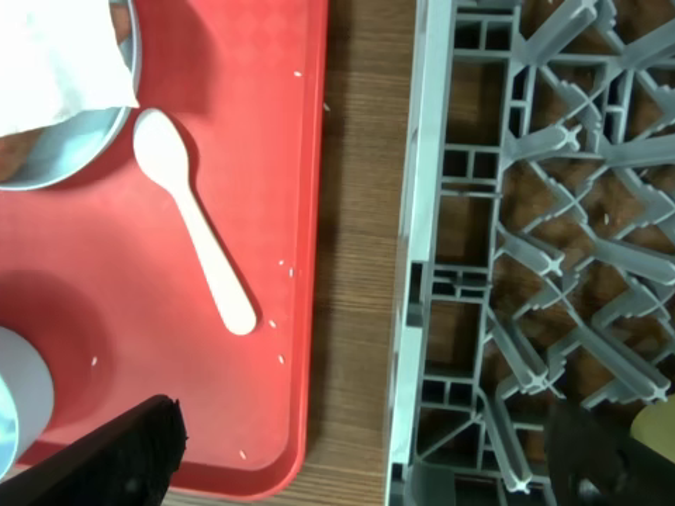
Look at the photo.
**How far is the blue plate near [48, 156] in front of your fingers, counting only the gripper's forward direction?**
approx. 0.22 m

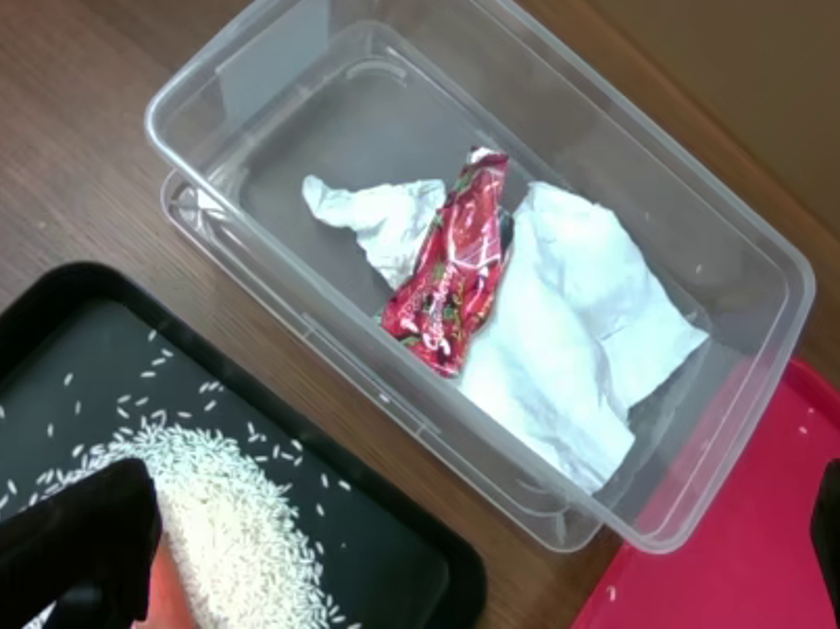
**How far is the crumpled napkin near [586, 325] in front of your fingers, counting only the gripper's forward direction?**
approx. 0.28 m

